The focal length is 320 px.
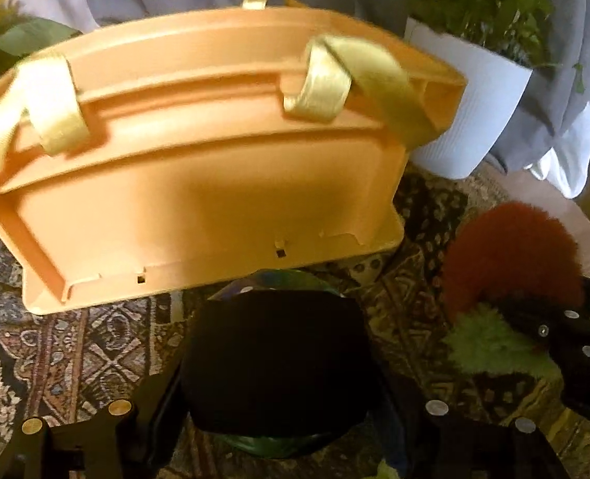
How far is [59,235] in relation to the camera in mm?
148

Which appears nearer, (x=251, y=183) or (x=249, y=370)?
(x=249, y=370)

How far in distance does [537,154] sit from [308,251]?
0.373m

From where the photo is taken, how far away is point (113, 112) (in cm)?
10.5

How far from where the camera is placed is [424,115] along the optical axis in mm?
132

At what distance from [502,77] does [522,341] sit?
23.8 centimetres

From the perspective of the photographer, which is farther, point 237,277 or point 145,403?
point 237,277

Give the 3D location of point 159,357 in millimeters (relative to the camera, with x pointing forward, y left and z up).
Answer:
(172, 82, -71)

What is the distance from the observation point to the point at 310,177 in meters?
0.177

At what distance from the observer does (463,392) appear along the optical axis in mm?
172

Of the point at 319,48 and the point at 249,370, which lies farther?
the point at 319,48

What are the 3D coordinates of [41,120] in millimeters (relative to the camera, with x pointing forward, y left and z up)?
(84, 91, 46)

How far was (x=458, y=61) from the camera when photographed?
22.3 cm

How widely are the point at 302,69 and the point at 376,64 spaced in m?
0.029

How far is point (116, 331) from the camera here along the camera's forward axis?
0.179m

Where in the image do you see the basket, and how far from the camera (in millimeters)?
(197,181), 154 millimeters

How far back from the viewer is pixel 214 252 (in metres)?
0.204

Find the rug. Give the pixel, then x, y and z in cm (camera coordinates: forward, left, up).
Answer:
[20, 369], at (14.6, 18.8, -8.5)

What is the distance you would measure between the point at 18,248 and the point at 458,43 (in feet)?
1.141
